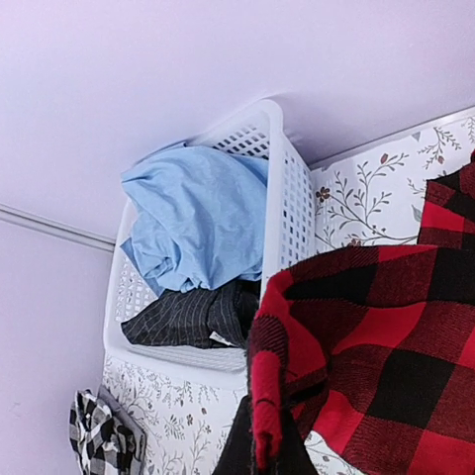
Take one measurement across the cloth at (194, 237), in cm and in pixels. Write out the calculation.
True size ~ 15.4 cm
Opposite edges: (194, 146), (194, 287)
Size in pixels = 287 - 146 = 141 px
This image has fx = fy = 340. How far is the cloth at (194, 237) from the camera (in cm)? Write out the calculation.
Distance = focal length * true size / size in pixels = 340 * 15.4 / 141 = 37.1 cm
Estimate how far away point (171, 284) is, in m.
0.406
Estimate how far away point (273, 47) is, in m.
0.247
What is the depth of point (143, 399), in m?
0.530
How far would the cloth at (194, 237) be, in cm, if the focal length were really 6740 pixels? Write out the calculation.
Distance = focal length * true size / size in pixels = 6740 * 15.4 / 141 = 736.1 cm
